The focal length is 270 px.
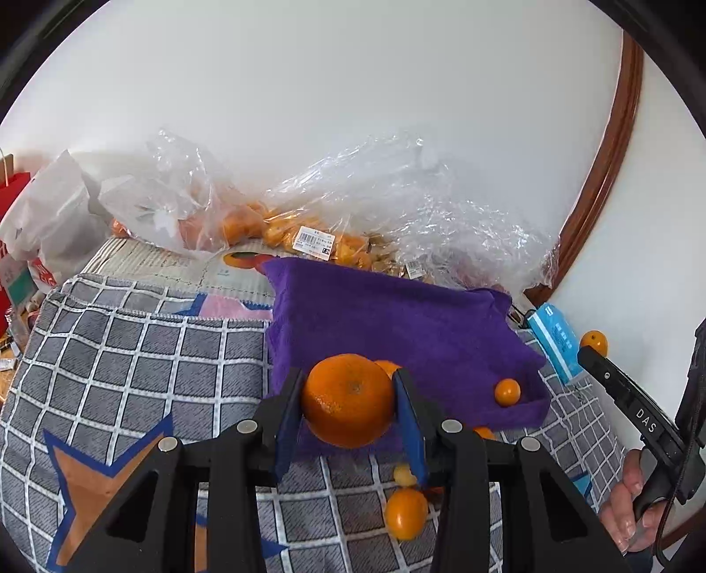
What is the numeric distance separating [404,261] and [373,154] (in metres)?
0.164

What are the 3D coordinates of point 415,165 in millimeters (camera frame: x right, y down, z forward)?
(96, -203, 343)

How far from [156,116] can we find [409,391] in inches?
20.34

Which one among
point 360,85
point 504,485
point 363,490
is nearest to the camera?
point 504,485

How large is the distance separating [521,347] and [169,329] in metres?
0.444

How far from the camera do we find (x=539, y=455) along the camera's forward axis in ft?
0.186

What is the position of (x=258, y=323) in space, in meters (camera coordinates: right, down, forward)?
(-0.091, 0.017, 0.263)

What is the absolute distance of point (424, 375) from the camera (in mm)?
284

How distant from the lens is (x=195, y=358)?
0.690 ft

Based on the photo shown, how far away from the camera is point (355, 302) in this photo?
33.4 centimetres

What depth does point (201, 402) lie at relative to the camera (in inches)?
7.27

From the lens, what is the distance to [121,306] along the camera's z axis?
0.208 m

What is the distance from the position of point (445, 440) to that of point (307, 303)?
23.0 centimetres

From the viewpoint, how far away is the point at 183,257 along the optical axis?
300 millimetres

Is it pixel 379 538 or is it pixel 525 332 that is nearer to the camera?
pixel 379 538

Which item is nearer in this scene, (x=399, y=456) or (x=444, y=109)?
(x=399, y=456)

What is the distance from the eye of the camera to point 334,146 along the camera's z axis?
38.2cm

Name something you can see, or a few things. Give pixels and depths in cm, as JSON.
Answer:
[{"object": "mandarin", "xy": [347, 399], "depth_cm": 9.8}]
